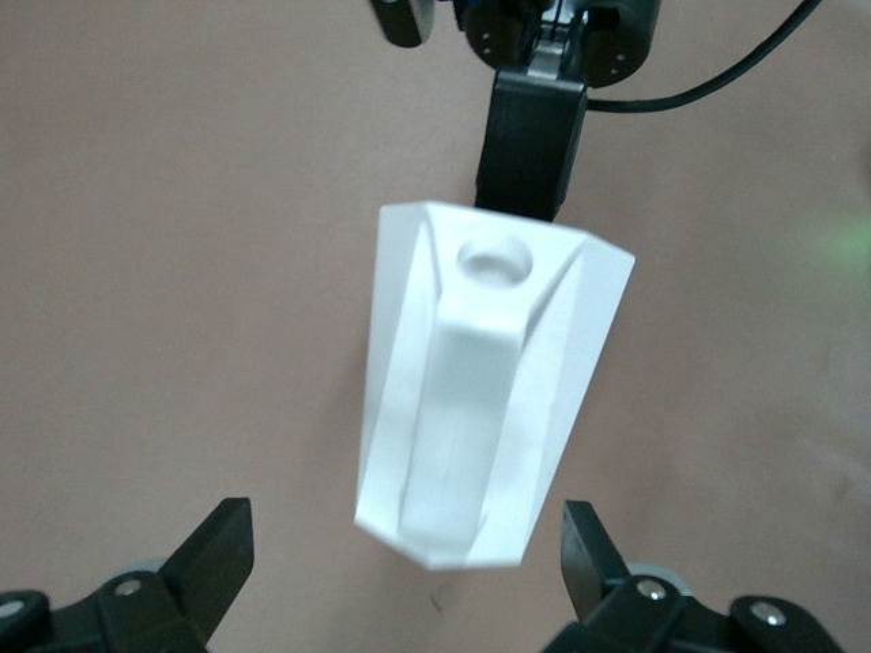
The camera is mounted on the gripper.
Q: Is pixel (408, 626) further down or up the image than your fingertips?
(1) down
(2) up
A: 1
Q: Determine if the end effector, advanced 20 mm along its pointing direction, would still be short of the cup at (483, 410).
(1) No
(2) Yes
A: 2
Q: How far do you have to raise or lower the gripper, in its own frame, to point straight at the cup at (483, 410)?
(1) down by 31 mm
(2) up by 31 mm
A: 2
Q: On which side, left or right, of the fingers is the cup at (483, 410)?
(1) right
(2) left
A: 1
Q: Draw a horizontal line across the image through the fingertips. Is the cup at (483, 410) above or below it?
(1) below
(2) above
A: 2
